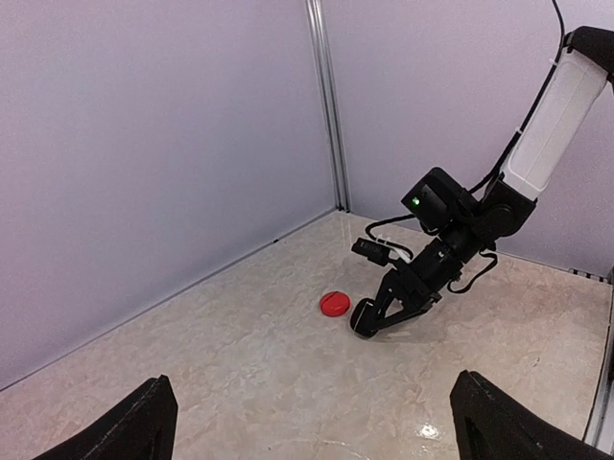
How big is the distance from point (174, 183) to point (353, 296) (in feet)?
1.343

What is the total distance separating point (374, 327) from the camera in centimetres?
45.2

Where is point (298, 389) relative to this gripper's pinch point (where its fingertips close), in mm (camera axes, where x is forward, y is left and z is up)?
(313, 13, -155)

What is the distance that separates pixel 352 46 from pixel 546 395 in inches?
31.87

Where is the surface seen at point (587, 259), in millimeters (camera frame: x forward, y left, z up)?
(521, -565, -58)

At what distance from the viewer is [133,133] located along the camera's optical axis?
0.559m

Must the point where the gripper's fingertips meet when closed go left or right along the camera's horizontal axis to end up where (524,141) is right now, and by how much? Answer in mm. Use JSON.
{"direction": "right", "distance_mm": 238}

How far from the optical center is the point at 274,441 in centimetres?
33.9

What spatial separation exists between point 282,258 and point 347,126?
0.398 meters

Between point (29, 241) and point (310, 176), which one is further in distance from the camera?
point (310, 176)

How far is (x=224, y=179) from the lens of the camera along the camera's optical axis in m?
0.718

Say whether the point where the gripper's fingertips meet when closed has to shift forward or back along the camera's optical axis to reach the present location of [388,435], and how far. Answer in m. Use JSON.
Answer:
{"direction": "forward", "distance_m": 0.229}

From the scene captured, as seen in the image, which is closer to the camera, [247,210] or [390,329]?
[390,329]

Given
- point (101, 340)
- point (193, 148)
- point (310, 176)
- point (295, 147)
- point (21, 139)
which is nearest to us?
point (21, 139)

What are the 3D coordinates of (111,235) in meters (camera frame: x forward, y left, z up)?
(0.571, 0.372, -0.009)

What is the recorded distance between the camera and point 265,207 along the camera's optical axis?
2.663 ft

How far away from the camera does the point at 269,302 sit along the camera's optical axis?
0.592 meters

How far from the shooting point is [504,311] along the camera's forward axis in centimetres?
45.8

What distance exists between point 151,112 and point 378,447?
64.8 centimetres

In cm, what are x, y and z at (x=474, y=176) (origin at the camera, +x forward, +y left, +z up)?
(66.5, -35.8, 11.6)

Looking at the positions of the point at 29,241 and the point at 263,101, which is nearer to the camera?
the point at 29,241

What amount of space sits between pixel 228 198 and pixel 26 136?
1.468ft

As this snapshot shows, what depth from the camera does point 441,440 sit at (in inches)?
11.84

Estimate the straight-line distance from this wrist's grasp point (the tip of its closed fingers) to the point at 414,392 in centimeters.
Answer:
33.8

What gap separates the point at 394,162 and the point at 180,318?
1.971 feet

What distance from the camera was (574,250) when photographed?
54.0 cm

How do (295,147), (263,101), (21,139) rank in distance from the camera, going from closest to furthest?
(21,139)
(263,101)
(295,147)
